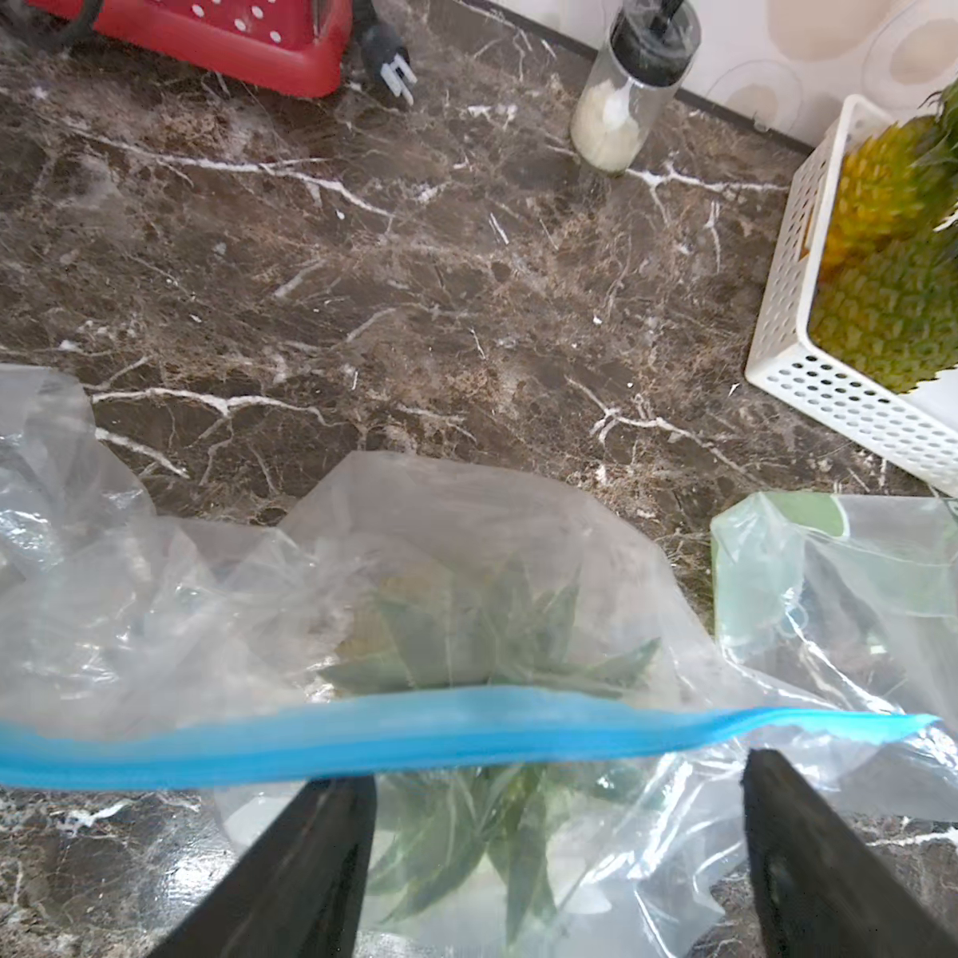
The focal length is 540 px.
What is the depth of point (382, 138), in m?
0.414
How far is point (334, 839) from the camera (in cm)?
8.0
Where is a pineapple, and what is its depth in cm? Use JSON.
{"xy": [907, 174], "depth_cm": 41.7}
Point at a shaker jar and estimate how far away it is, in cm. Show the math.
Pixel: (647, 54)
Endpoints: (595, 62), (670, 99)
Span in the image = sqrt((670 - 595)^2 + (99 - 62)^2) = 84 px
Actual span ≈ 6.3 cm
Distance = focal length * actual span / span in the image = 540 * 6.3 / 84 = 40.5 cm
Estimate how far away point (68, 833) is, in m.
0.285
